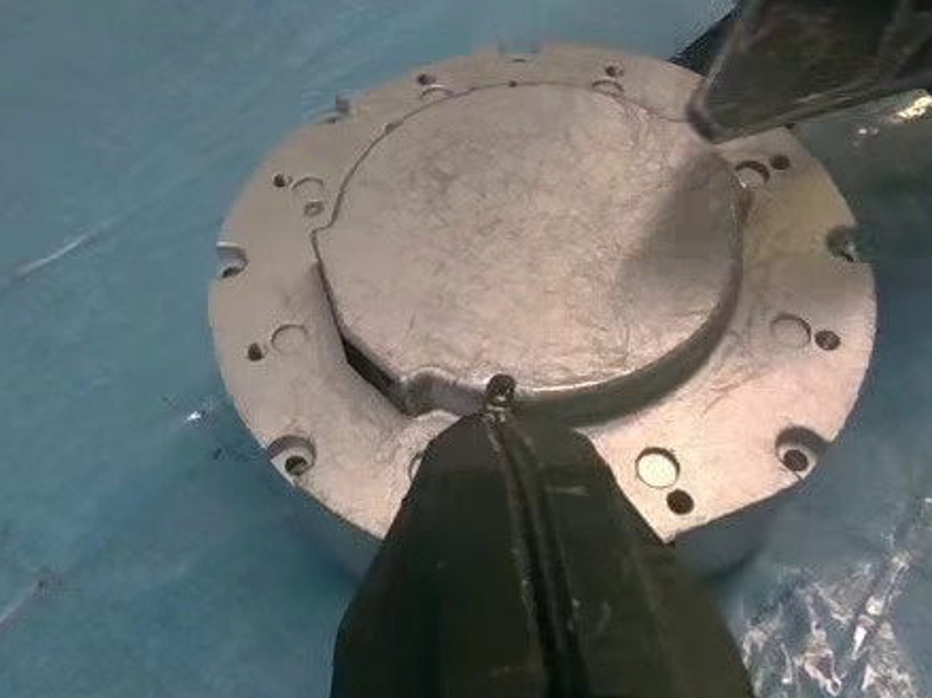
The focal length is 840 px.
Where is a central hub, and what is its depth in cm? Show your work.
Position in the image: (542, 234)
Edge pixels: (317, 246), (739, 251)
Size in pixels = sqrt((739 - 317)**2 + (251 - 246)**2) = 422 px
Physical size ~ 6.0 cm
Distance from the camera = focal length * physical size / size in pixels = 840 * 6.0 / 422 = 11.9 cm
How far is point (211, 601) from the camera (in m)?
0.132
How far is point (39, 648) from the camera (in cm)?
13.0
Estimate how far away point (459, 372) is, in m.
0.109
